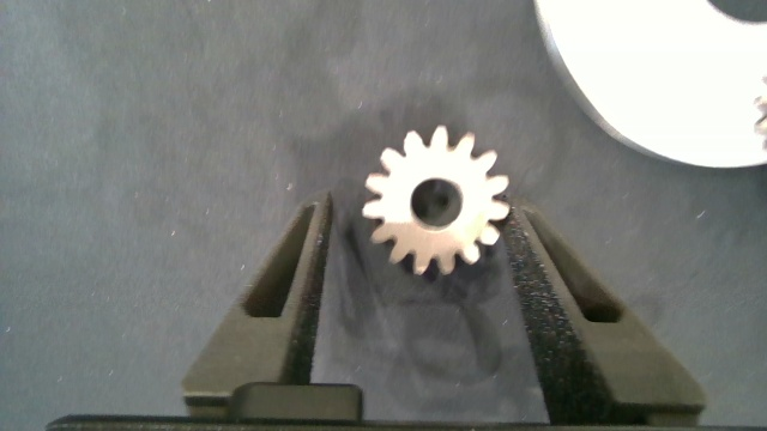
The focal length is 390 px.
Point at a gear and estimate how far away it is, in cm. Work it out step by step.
Position in the image: (433, 165)
Opposite edges: (435, 131), (435, 259)
Size in pixels = 259 - 131 = 128 px
True size ≈ 3.6 cm
Distance from the camera = focal length · true size / size in pixels = 390 · 3.6 / 128 = 11.0 cm
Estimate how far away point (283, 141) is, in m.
0.13
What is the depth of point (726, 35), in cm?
12.2
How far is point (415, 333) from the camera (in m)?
0.14
